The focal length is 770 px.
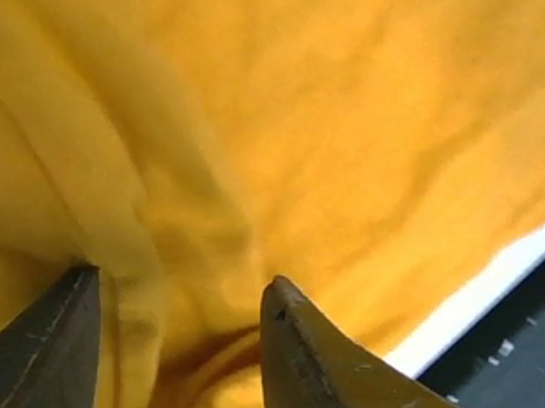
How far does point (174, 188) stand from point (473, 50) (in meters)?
0.089

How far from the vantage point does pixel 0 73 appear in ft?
0.428

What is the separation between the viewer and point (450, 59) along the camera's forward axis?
0.196 meters

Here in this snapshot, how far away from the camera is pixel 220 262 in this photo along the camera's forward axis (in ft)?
0.552

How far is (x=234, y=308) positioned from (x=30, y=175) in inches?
2.27

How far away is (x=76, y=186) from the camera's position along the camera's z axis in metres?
0.143

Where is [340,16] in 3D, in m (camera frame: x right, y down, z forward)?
(0.014, -0.042, 0.173)

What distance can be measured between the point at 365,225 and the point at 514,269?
3.03 inches

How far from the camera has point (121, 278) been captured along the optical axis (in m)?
0.156

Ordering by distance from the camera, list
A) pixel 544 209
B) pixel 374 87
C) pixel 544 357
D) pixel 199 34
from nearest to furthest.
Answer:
pixel 199 34 < pixel 374 87 < pixel 544 209 < pixel 544 357

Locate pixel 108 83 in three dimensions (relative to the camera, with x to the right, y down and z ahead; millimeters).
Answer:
(-31, -23, 142)

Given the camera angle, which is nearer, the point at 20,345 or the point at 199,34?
the point at 20,345

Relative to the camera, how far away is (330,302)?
0.203 metres

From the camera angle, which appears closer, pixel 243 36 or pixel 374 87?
pixel 243 36

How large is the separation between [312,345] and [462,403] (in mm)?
172

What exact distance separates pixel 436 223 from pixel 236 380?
0.244ft

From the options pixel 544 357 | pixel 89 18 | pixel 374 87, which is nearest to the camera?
pixel 89 18

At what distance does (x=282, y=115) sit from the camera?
17.6 centimetres

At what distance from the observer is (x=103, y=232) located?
14.9cm

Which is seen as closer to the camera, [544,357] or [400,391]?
[400,391]

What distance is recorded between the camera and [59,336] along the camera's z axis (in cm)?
10.5

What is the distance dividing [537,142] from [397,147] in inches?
2.03

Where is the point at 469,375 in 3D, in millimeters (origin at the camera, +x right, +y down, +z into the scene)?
(63, 56, 260)
